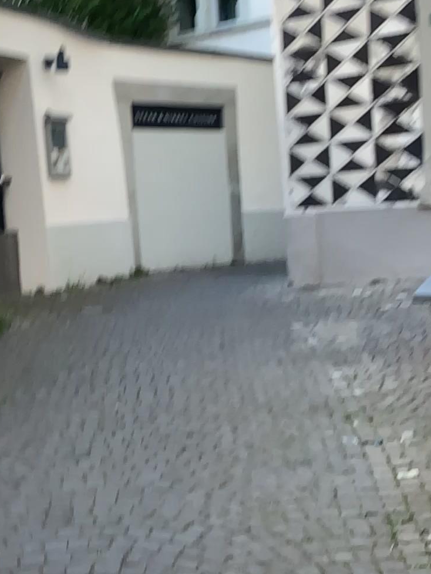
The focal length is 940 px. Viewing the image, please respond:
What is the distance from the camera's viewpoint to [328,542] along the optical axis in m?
2.93

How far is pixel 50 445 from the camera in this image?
3864 millimetres

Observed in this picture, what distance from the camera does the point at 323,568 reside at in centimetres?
275

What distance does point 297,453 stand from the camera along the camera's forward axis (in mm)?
3778

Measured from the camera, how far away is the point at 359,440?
3920mm

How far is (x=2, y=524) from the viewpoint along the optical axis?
10.0 ft

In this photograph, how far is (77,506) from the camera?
319cm
